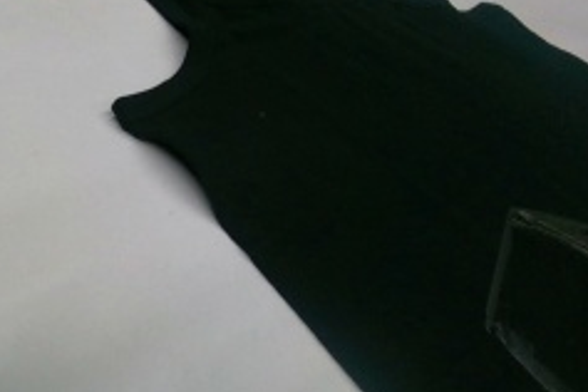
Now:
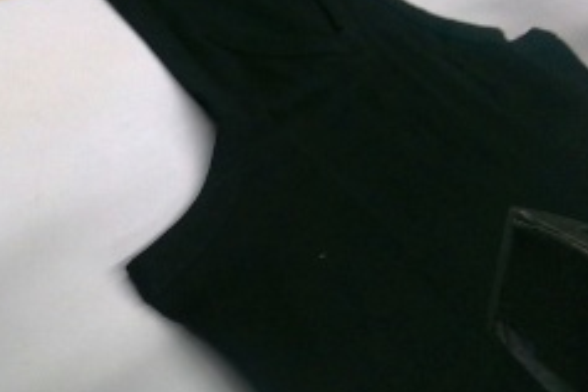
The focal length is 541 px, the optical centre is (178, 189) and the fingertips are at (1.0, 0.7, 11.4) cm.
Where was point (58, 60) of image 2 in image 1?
[81, 6]
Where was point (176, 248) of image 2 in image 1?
[150, 101]
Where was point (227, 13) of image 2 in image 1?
out of view
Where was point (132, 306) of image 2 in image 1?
[114, 134]
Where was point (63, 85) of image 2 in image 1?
[82, 19]
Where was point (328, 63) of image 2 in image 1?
[290, 14]
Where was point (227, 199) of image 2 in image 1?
[193, 80]
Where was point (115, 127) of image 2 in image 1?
[116, 42]
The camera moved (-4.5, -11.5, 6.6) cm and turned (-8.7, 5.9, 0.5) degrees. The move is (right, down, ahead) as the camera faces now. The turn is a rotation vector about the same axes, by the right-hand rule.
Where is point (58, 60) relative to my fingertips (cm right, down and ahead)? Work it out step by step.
In image 1: (81, 6)
Lens distortion: small
With the camera's turn undone = (81, 6) rotated by (8.7, -5.9, -0.5) degrees = (11, -96)
Parallax in y = -96 - 60 = -156 px
Pixels from centre = -96 - 189 = -285 px
Depth = (focal length * move down - pixels from centre * move ahead) / parallax = (541 * (-11.5) - (-285) * 6.6) / (-156) = (-6221.5 - (-1881)) / (-156) = -4340.5 / (-156) = 27.8 cm
Right of the camera = (x - centre x) * depth / focal length = (58 - 178) * 27.8 / 541 = -6.2 cm
Down from the camera = (y - centre y) * depth / focal length = (60 - 189) * 27.8 / 541 = -6.6 cm
Offset = (right, down, depth) - fingertips = (-6.2, -6.6, 27.8) - (1.0, 0.7, 11.4) = (-7.2, -7.3, 16.4) cm
Between the fingers? no
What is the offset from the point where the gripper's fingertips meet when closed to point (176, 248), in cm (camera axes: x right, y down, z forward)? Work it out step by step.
In image 1: (150, 101)
Lens distortion: small
With the camera's turn undone = (150, 101) rotated by (8.7, -5.9, -0.5) degrees = (90, 13)
Parallax in y = 13 - 248 = -235 px
Pixels from centre = 13 - 189 = -176 px
Depth = (focal length * move down - pixels from centre * move ahead) / parallax = (541 * (-11.5) - (-176) * 6.6) / (-235) = (-6221.5 - (-1161.6)) / (-235) = -5059.9 / (-235) = 21.5 cm
Right of the camera = (x - centre x) * depth / focal length = (176 - 178) * 21.5 / 541 = -0.1 cm
Down from the camera = (y - centre y) * depth / focal length = (248 - 189) * 21.5 / 541 = 2.3 cm
Offset = (right, down, depth) - fingertips = (-0.1, 2.3, 21.5) - (1.0, 0.7, 11.4) = (-1.1, 1.6, 10.1) cm
Between the fingers? no
